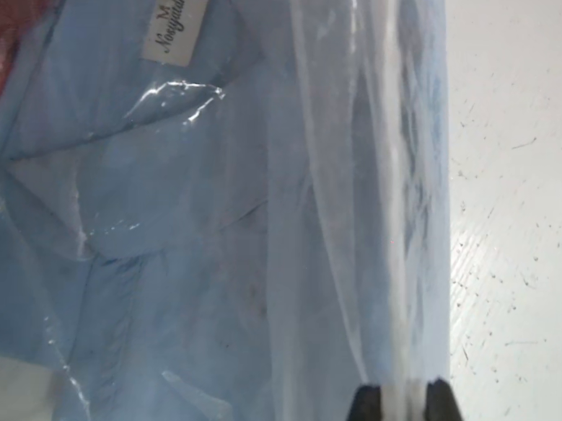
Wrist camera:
(1) Estimate depth: the point at (x=468, y=90). Roughly is fine.
Solution: 248 mm
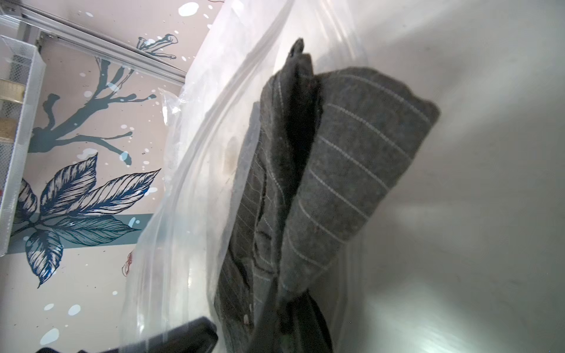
(2) Estimate depth: the shirt located at (x=351, y=158). Roughly is fine.
Solution: 62 mm
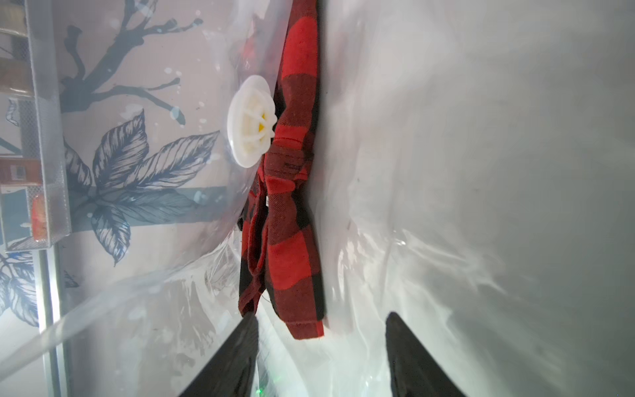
(3) Estimate depth: the plaid shirt located at (x=292, y=241). Roughly is fine.
Solution: 206 mm
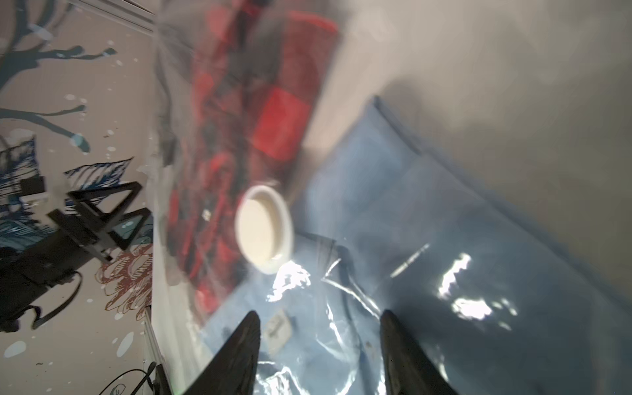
(4) Estimate depth: the point at (x=553, y=175). Roughly is fine.
Solution: 74 mm
